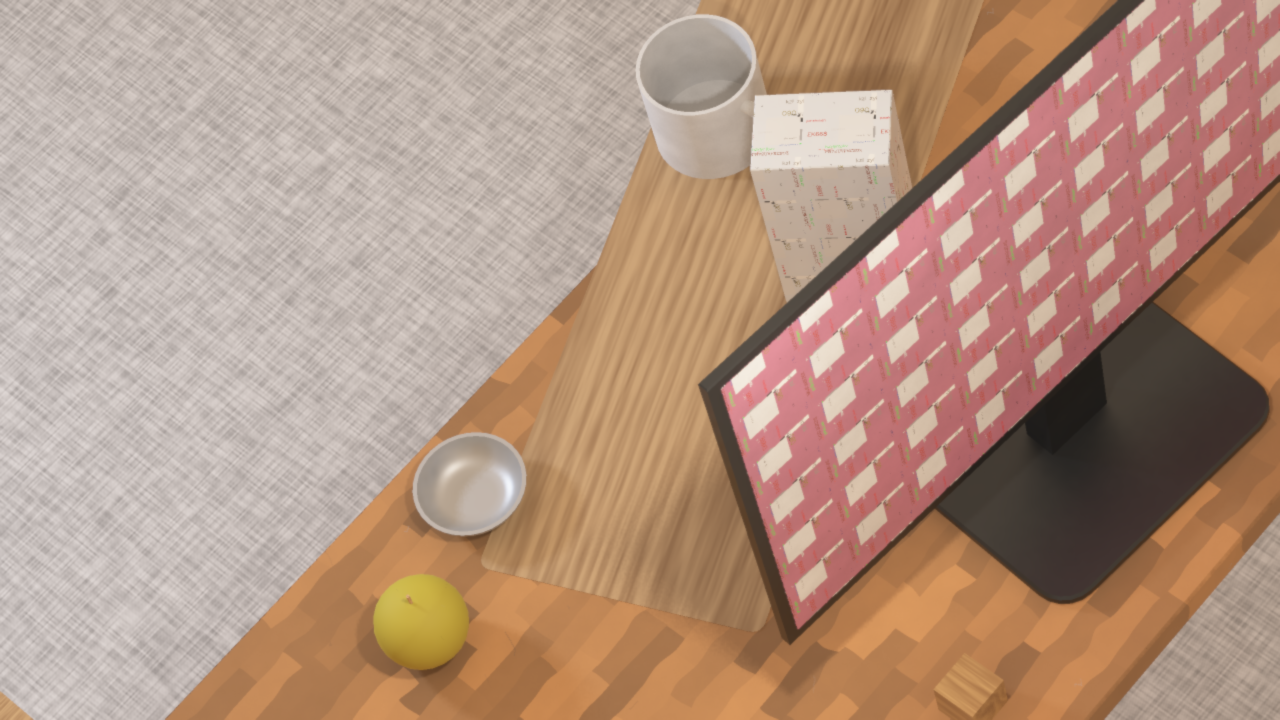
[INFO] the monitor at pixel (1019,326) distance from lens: 2.25 m
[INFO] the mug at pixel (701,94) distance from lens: 2.65 m
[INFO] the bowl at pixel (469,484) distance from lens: 2.52 m
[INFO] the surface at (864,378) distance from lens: 2.14 m
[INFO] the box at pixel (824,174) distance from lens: 2.40 m
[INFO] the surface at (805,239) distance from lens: 2.47 m
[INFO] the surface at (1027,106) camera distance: 2.07 m
